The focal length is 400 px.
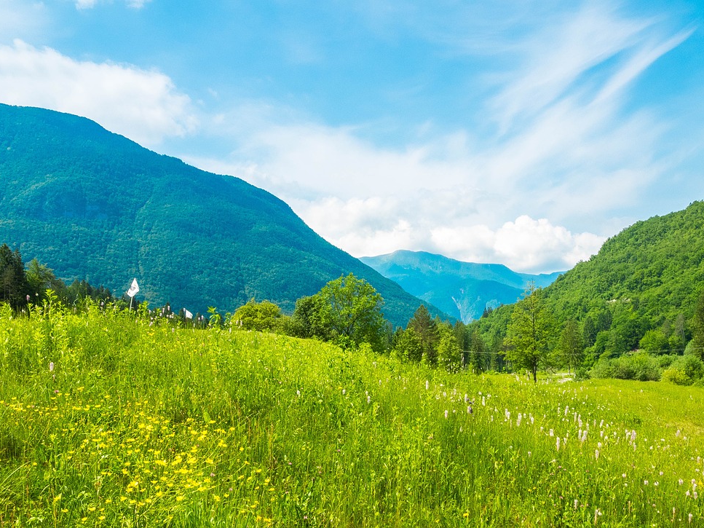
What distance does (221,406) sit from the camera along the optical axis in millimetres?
4540

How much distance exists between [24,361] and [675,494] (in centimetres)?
783

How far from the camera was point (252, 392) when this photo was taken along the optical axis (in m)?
4.90

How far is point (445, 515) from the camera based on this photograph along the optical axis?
3.10 metres

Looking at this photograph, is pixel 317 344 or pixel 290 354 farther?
pixel 317 344

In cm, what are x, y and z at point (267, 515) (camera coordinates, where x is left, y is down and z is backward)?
(60, 183, -292)

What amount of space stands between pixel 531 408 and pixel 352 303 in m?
41.7

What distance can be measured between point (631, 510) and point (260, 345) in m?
6.64

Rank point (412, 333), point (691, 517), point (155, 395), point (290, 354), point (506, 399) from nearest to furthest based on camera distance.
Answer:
point (691, 517), point (155, 395), point (290, 354), point (506, 399), point (412, 333)

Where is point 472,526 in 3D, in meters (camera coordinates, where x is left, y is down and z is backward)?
(-0.97, 2.10, -3.12)

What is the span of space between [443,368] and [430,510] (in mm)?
7251

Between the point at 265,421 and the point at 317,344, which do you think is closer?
the point at 265,421

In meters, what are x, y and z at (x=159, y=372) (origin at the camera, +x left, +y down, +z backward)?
(2.56, 1.46, -5.49)

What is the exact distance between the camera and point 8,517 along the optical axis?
2.53 meters

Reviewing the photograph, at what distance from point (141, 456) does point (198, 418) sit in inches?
45.9

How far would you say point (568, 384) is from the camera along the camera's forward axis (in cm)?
1727

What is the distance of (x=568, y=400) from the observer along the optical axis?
36.9ft

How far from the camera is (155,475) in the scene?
3.06 m

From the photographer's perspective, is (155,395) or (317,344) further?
(317,344)

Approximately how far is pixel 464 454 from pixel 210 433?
8.83ft

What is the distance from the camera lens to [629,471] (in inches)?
176

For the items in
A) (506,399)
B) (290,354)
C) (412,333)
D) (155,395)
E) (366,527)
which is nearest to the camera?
(366,527)

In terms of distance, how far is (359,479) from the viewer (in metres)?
3.47
